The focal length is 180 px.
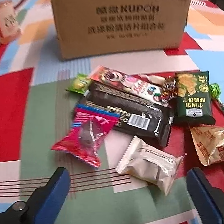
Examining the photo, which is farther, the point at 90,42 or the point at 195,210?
the point at 90,42

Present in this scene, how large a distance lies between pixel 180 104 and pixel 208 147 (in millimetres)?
69

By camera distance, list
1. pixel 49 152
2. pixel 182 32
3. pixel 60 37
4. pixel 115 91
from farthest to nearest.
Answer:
pixel 182 32 → pixel 60 37 → pixel 115 91 → pixel 49 152

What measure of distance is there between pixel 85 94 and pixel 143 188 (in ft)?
0.476

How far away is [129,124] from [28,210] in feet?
0.518

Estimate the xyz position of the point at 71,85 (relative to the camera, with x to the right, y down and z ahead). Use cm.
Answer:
(-5.9, -3.9, 25.9)

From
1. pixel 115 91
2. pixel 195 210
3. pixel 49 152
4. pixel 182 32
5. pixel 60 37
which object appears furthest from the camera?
pixel 182 32

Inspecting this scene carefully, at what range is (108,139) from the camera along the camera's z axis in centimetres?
21.8

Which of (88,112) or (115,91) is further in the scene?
(115,91)

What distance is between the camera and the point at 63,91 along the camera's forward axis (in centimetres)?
27.3

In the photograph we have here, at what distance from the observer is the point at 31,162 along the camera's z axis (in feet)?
0.659

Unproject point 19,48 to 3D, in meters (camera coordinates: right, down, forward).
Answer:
(-0.220, -0.150, 0.371)

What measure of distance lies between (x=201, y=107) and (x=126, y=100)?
9.8 cm

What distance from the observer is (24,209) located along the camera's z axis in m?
0.070

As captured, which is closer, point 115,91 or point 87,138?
point 87,138

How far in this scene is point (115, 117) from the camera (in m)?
0.217

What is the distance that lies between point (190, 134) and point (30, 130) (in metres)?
0.212

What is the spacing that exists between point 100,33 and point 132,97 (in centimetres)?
13.1

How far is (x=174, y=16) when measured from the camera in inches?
10.84

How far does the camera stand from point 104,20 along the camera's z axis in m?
0.269

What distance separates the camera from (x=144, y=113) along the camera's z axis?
0.223 m

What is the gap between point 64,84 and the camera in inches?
11.14

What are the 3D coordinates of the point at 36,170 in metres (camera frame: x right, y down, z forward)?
(-0.091, 0.068, 0.194)
